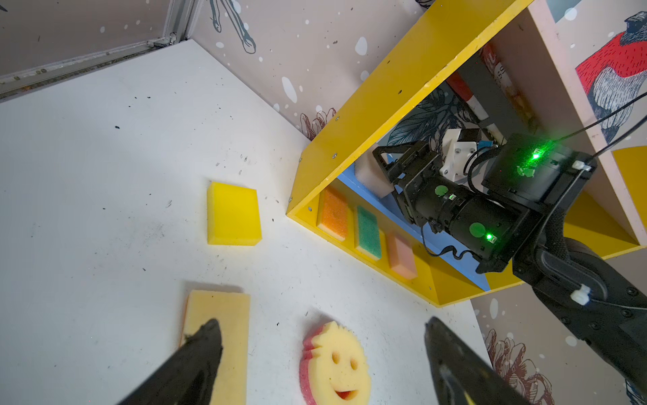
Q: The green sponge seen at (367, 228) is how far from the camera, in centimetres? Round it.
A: 54 cm.
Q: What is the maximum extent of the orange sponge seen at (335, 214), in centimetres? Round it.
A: 11 cm.
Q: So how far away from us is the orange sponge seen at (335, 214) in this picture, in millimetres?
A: 485 mm.
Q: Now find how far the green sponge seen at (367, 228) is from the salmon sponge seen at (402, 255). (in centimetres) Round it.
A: 11 cm.
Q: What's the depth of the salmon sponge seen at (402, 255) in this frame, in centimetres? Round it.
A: 56 cm.
